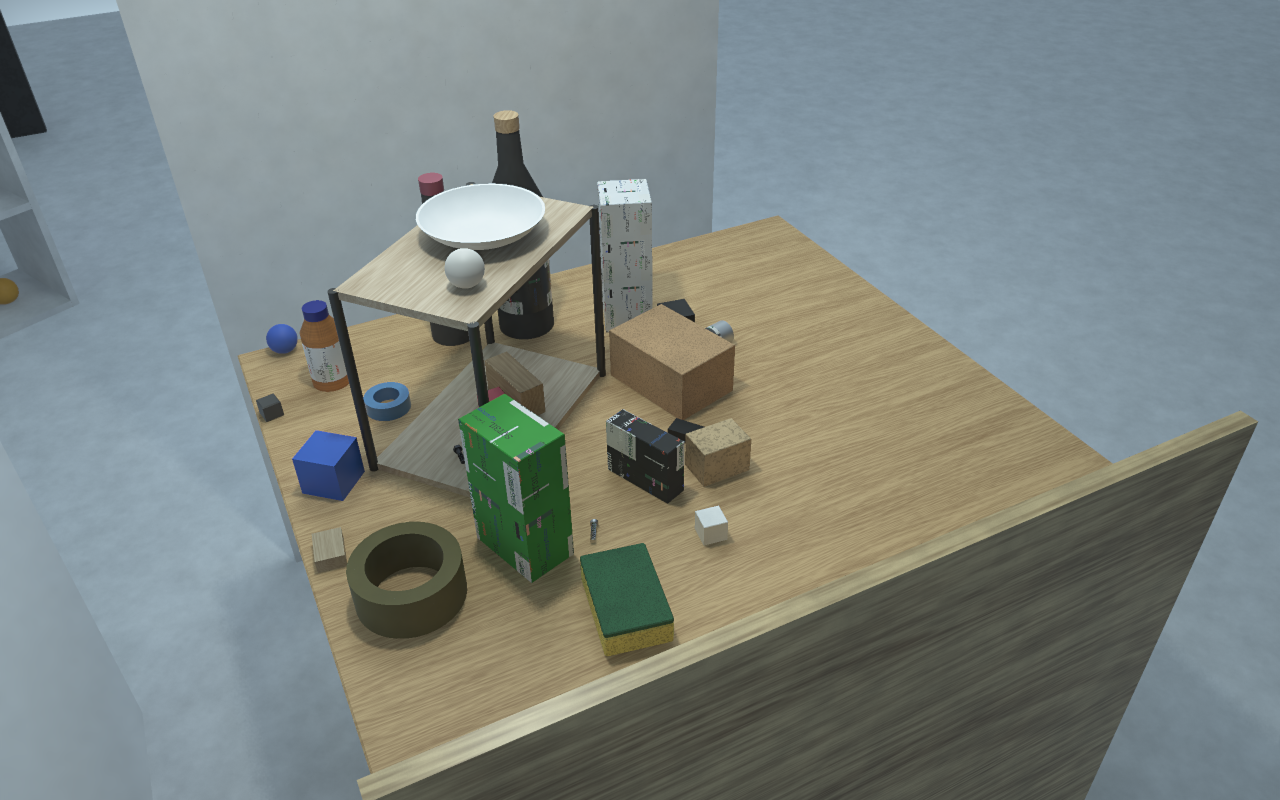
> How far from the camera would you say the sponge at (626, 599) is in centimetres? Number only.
95.1
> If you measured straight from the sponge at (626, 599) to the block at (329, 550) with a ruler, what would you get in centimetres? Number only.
31.9
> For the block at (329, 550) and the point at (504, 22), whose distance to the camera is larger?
point at (504, 22)
